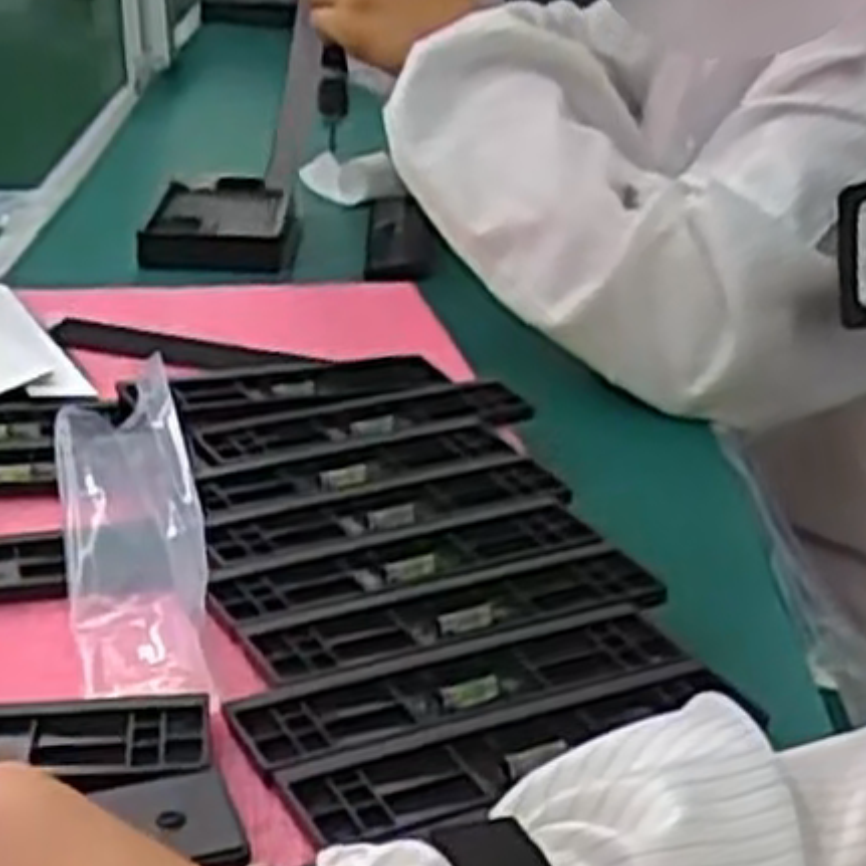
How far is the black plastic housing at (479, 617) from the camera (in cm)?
55.2
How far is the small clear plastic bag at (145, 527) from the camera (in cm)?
56.3
